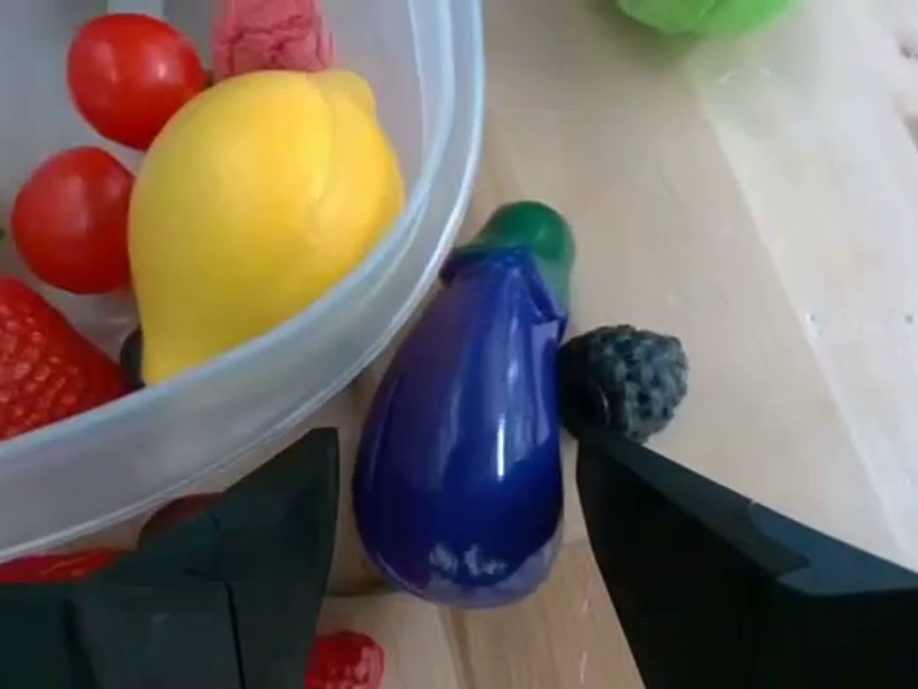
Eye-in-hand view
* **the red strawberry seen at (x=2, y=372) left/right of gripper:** Left
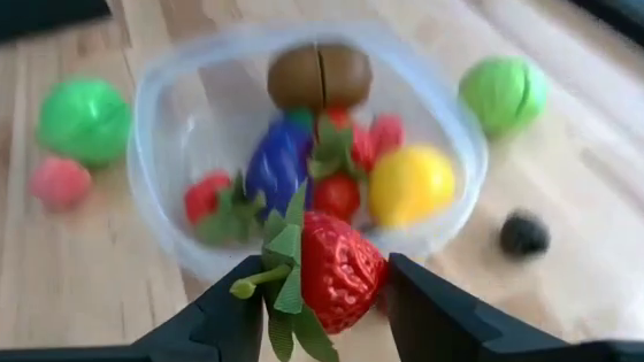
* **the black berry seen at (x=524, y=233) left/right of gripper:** Right
